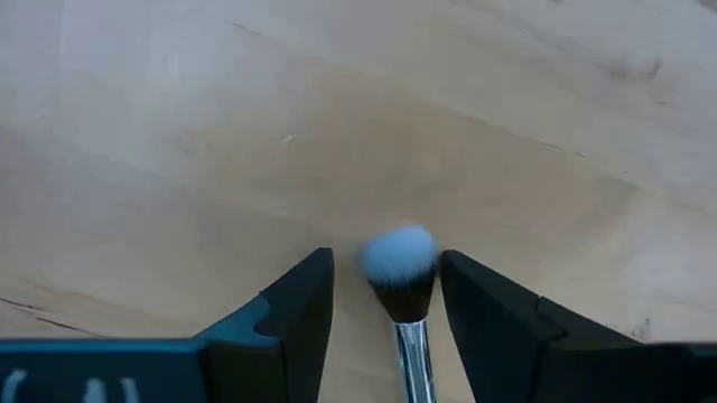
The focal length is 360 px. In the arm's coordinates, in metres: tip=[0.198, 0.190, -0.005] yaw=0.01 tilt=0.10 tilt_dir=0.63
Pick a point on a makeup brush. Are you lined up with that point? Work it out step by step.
Makeup brush: pixel (399, 258)
Spot straight below the gripper: (394, 267)
Gap right in the picture: about 0.001 m
Gap up in the picture: about 0.004 m
Picture right, in the arm's axes = (cos(yaw), sin(yaw)) = (cos(0.01), sin(0.01)) = (1.000, 0.010)
Picture up, in the arm's axes = (-sin(yaw), cos(yaw)) = (-0.010, 1.000)
Move = gap right * picture right + gap up * picture up = 0.001 * (1.000, 0.010) + 0.004 * (-0.010, 1.000) = (0.001, 0.004) m
Goal = tip + move = (0.198, 0.190) + (0.001, 0.004) = (0.199, 0.194) m
Distance to move = sqrt(0.001^2 + 0.004^2) = 0.004 m
Lined up (within 0.02 m)? 0.004 < 0.02, so yes
